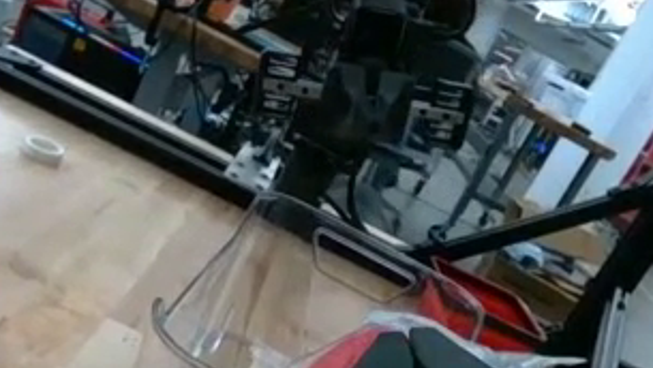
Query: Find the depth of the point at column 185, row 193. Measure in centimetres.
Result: 70.5 centimetres.
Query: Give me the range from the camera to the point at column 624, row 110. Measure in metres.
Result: 4.421 metres.
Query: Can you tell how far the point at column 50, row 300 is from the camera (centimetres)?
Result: 42.5 centimetres.
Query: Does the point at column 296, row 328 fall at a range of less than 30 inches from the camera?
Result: Yes.
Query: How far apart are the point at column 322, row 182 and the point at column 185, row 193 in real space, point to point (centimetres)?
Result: 14.5 centimetres.
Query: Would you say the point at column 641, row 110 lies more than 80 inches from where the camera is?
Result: Yes.
